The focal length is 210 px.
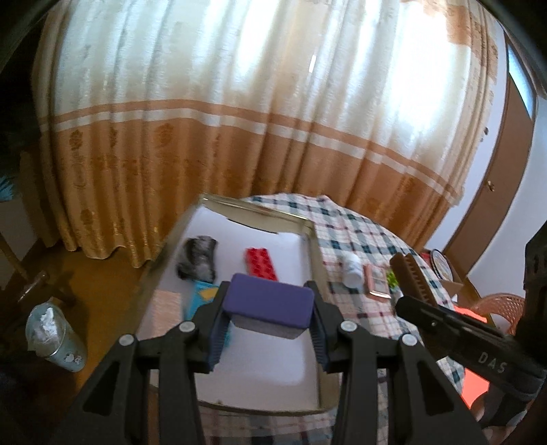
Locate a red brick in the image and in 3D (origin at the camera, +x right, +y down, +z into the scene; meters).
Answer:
(261, 264), at (-0.008, 0.039, 0.274)

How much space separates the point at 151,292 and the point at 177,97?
59.3 centimetres

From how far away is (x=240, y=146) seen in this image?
23.69 inches

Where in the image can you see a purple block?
[268, 306]

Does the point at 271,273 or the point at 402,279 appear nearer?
the point at 402,279

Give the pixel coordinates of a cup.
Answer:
(56, 334)

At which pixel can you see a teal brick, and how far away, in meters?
(202,296), 0.195 meters

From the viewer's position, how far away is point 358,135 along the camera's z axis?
1.756 ft

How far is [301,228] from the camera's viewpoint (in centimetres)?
35.5

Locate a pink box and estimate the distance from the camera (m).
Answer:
(164, 305), 0.163 m

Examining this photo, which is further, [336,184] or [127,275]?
[127,275]

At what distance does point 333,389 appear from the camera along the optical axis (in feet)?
0.48

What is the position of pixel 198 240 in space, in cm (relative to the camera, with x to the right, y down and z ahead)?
(-8.7, 0.8, 25.5)

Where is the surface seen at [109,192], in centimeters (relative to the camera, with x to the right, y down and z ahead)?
(-64.1, -16.9, 66.3)

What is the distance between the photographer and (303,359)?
0.20 metres

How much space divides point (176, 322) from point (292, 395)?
5.16 inches

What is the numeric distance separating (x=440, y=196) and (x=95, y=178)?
4.819 feet

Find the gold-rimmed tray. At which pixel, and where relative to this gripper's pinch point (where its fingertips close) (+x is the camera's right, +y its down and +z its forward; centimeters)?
(313, 253), offset (6.9, -0.6, 17.6)

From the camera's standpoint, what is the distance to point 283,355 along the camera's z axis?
0.642 feet

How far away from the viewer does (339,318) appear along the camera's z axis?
8.3 centimetres

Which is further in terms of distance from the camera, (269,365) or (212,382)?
(269,365)

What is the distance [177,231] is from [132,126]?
21.06 inches

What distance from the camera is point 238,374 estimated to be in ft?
0.55
